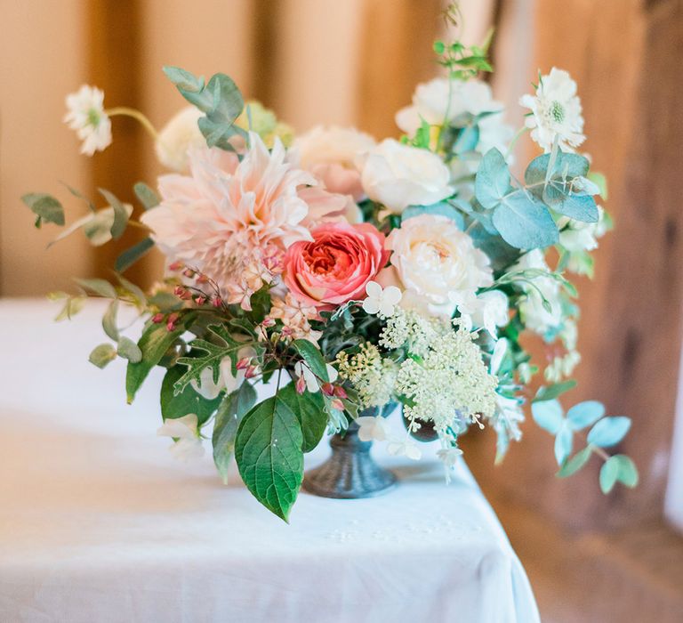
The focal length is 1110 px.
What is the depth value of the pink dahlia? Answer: Maybe 31.2 inches.
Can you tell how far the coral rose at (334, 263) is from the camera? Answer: It's 31.5 inches away.
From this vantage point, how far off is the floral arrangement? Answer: The floral arrangement sits about 31.0 inches away.
